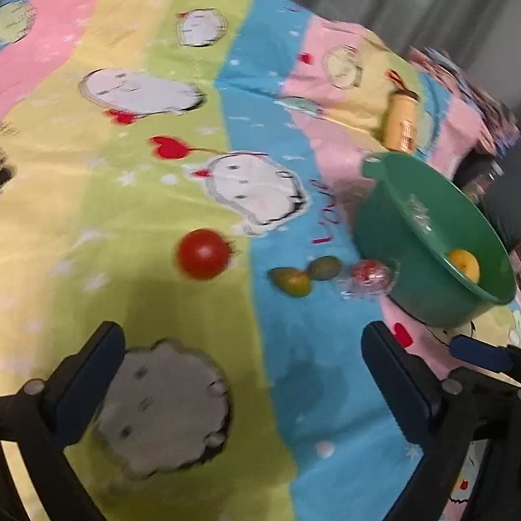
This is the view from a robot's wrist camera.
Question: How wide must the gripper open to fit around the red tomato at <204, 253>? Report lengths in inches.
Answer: 1.3 inches.

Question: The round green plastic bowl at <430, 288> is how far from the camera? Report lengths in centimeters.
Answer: 20.3 centimeters.

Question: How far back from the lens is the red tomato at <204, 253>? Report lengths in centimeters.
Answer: 17.7 centimeters.

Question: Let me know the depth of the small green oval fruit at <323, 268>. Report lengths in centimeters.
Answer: 22.3 centimeters.

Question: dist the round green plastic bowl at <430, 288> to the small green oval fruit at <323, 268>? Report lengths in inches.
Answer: 3.6 inches.

